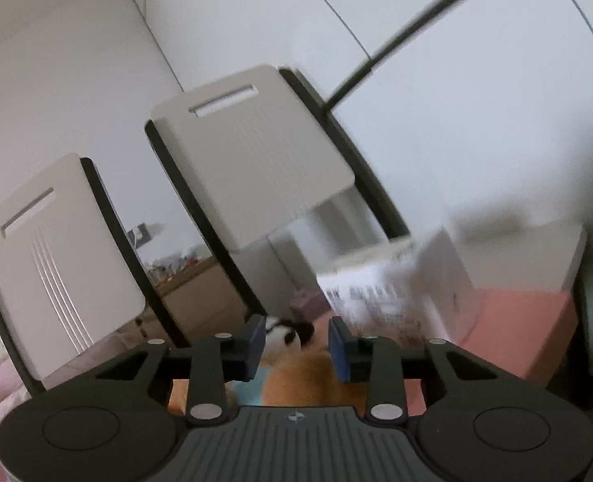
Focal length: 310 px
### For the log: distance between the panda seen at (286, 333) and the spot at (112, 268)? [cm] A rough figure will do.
about 32 centimetres

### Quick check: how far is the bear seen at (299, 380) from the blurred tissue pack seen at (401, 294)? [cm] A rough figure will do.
about 11 centimetres

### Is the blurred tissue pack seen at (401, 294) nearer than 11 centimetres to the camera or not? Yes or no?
no

